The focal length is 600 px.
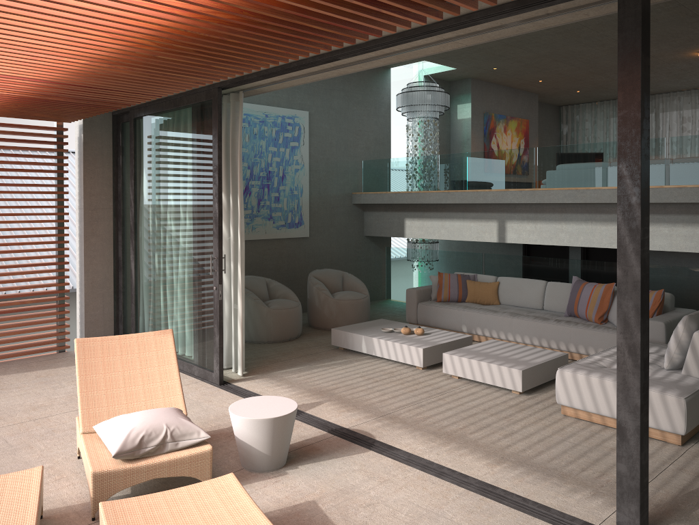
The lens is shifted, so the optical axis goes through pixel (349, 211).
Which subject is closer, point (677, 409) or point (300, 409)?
point (677, 409)

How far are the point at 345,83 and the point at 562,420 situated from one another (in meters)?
7.02

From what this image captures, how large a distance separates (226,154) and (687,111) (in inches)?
453

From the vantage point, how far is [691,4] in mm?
7699

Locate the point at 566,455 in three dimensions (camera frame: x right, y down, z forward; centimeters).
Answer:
(152, 171, 424)

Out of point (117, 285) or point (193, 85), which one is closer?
point (193, 85)

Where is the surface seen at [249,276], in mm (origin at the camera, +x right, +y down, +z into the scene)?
(-1374, 888, 8285)

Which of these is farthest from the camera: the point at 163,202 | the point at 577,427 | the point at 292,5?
the point at 163,202

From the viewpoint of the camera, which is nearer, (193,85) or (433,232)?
(193,85)

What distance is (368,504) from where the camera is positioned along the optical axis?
3596 millimetres

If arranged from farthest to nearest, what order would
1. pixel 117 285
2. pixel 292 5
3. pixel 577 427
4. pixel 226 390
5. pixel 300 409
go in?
pixel 117 285, pixel 226 390, pixel 300 409, pixel 577 427, pixel 292 5

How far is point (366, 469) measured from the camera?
4069 millimetres

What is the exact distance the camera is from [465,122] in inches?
484

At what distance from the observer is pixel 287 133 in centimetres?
956

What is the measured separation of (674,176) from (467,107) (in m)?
5.66

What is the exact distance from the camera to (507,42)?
951 centimetres

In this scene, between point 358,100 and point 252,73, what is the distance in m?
5.39

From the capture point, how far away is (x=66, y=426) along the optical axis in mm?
4870

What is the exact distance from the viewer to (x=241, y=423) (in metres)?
3.98

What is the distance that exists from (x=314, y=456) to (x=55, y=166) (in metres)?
5.06

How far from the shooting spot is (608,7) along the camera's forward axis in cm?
365

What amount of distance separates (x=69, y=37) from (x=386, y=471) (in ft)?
11.2

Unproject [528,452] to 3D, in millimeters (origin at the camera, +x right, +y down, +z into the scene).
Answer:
(1277, 1711, 4300)
